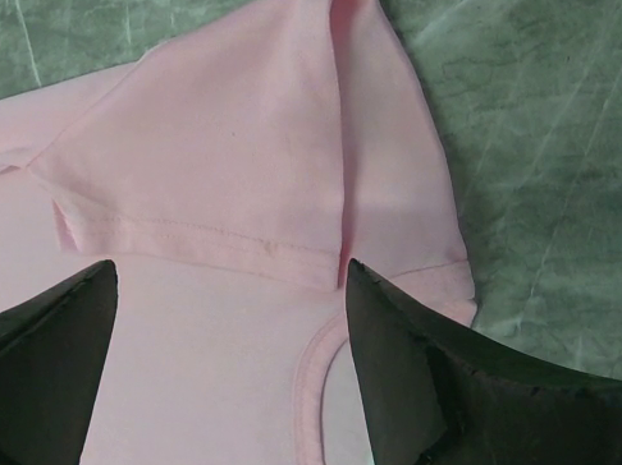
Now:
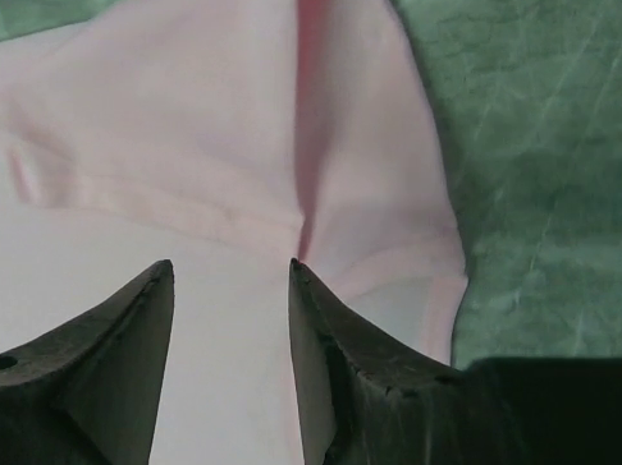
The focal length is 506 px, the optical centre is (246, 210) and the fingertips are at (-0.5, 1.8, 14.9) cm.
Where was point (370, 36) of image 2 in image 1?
[384, 76]
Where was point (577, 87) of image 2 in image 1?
[572, 125]
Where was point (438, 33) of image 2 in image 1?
[443, 75]
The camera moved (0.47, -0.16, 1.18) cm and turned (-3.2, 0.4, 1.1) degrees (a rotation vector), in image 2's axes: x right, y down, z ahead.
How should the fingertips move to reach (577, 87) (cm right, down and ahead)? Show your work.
Same point in image 1: (572, 125)
Lens distortion: small
With the camera's turn undone = (572, 125) rotated by (3.2, -0.4, -1.1) degrees = (569, 90)
Shift in x = 569 - 577 = -8 px, too small to triangulate
Estimated depth ~ 15.9 cm
Right of the camera ~ 10.6 cm
Down from the camera ~ -3.9 cm
Offset = (right, down, depth) - fingertips = (10.6, -3.9, 15.9) - (-0.5, 1.8, 14.9) = (11.1, -5.7, 1.0) cm
If I closed now, would that point be between the fingertips? no
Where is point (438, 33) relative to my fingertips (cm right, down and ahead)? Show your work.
Same point in image 1: (443, 75)
Lens distortion: small
With the camera's turn undone = (443, 75) rotated by (3.2, -0.4, -1.1) degrees = (439, 41)
Shift in y = 41 - 33 = 8 px, too small to triangulate
Estimated depth ~ 17.1 cm
Right of the camera = (x - centre x) * depth / focal length = (438 - 246) * 17.1 / 506 = 6.5 cm
Down from the camera = (y - centre y) * depth / focal length = (33 - 210) * 17.1 / 506 = -6.0 cm
Offset = (right, down, depth) - fingertips = (6.5, -6.0, 17.1) - (-0.5, 1.8, 14.9) = (7.0, -7.8, 2.2) cm
If I closed now, would that point be between the fingertips? no
